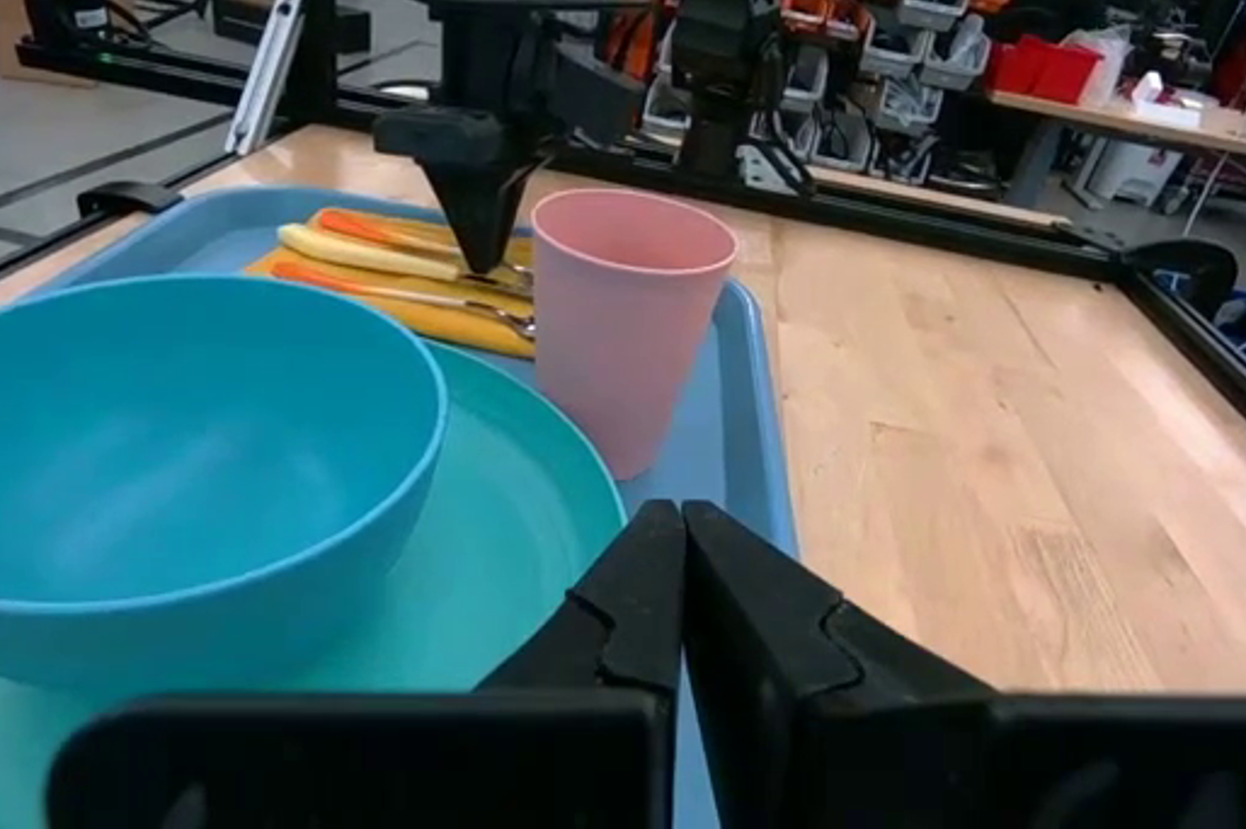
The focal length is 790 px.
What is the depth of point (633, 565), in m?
0.08
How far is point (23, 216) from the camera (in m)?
2.10
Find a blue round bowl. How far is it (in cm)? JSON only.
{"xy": [127, 473], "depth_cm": 26.2}
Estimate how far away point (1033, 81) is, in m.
1.97
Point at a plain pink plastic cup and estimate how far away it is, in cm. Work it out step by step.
Position in the image: (612, 238)
Endpoints: (536, 297), (694, 358)
Size in pixels = sqrt((694 - 536)^2 + (358 - 297)^2) = 169 px
True size: about 6.9 cm
Distance from the camera = focal length * true size / size in pixels = 790 * 6.9 / 169 = 32.3 cm
